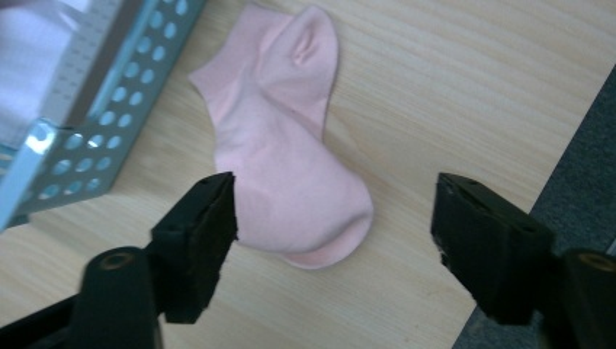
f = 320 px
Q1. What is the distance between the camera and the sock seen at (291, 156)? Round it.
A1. Around 19 centimetres

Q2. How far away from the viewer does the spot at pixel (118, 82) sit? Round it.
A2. Around 16 centimetres

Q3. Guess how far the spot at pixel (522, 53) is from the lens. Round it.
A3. Around 19 centimetres

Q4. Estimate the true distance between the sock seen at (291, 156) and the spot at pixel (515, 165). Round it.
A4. Around 14 centimetres

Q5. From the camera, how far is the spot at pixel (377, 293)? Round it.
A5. Around 21 centimetres

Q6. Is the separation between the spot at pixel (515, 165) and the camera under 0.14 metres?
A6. No

